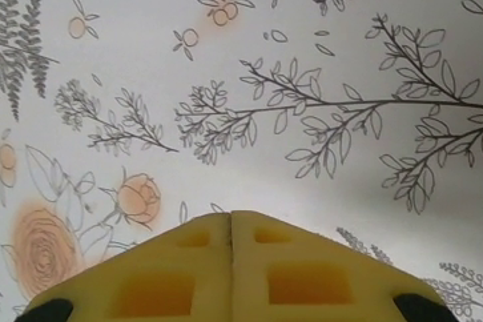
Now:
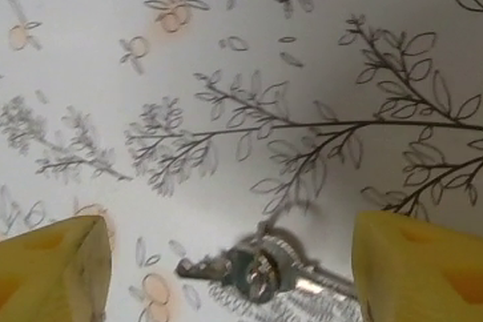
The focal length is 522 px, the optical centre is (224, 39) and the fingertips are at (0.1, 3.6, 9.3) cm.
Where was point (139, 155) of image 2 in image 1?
[186, 129]
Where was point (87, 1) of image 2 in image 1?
out of view
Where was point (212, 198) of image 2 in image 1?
[251, 166]
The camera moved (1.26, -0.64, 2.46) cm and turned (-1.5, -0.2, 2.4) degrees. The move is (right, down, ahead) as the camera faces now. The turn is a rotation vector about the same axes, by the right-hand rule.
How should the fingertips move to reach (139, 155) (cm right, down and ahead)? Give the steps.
Same point in image 1: (186, 129)
Lens distortion: small
With the camera's turn undone = (186, 129) rotated by (1.5, 0.2, -2.4) degrees = (191, 116)
Disparity in x = 191 - 139 = 52 px
Pixels from centre = 191 - 224 = -33 px
Depth = (focal length * move right - pixels from centre * move ahead) / disparity = (522 * 1.26 - (-33) * 2.46) / 52 = (657.72 - (-81.18)) / 52 = 738.9 / 52 = 14.2 cm
Right of the camera = (x - centre x) * depth / focal length = (139 - 224) * 14.2 / 522 = -2.3 cm
Down from the camera = (y - centre y) * depth / focal length = (155 - 39) * 14.2 / 522 = 3.2 cm
From the fingertips = (right, down, depth) - fingertips = (-2.3, 3.2, 14.2) - (0.1, 3.6, 9.3) = (-2.4, -0.4, 4.9) cm
Would closing now pinch that exact spot? no
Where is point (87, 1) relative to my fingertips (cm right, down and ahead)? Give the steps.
Same point in image 1: out of view, so can't triangulate
Estimated depth ≈ 14.8 cm
Right of the camera = (x - centre x) * depth / focal length = (87 - 224) * 14.8 / 522 = -3.9 cm
Down from the camera = (y - centre y) * depth / focal length = (1 - 39) * 14.8 / 522 = -1.1 cm
From the fingertips = (right, down, depth) - fingertips = (-3.9, -1.1, 14.8) - (0.1, 3.6, 9.3) = (-4.0, -4.7, 5.5) cm
Would closing now pinch that exact spot? no
